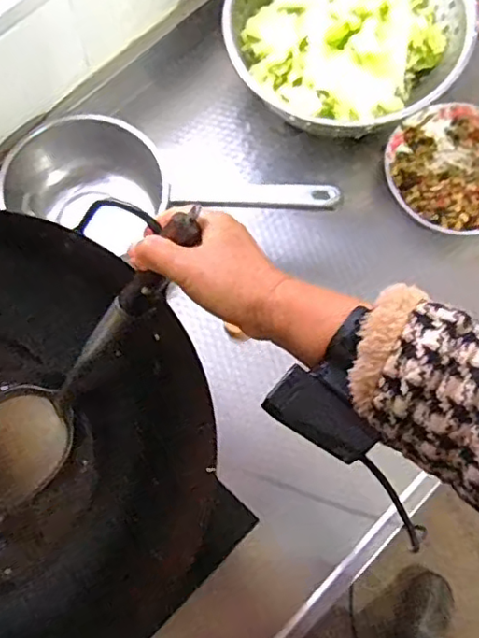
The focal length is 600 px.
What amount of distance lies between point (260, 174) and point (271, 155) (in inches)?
1.22

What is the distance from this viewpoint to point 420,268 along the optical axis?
2.366ft

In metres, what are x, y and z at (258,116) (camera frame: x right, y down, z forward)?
(0.022, -0.245, 0.787)

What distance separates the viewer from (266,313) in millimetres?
393

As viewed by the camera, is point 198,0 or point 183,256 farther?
point 198,0

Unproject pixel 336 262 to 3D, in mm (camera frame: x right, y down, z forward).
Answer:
(110, -60, 704)

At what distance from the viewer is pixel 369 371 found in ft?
1.135

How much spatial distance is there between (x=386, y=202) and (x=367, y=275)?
10.7cm

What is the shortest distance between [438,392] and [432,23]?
0.573 m

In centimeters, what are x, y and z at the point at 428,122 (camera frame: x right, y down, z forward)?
(22.1, -22.5, 75.5)

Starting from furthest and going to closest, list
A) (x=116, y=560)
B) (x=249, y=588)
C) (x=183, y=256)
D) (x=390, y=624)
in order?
(x=390, y=624) > (x=249, y=588) > (x=116, y=560) > (x=183, y=256)

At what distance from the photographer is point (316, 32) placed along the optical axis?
2.372 feet

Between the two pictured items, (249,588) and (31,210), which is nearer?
(31,210)

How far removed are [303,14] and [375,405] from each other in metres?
0.544

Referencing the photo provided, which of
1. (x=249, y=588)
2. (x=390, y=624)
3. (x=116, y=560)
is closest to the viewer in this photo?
(x=116, y=560)

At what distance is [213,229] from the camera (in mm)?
416

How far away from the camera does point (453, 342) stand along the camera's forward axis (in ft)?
1.114

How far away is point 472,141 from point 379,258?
0.597ft

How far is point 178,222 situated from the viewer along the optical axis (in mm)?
415

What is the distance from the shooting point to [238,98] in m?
0.802

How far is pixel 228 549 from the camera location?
545 mm

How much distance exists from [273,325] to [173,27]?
1.747 feet

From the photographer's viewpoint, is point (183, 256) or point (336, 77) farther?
point (336, 77)
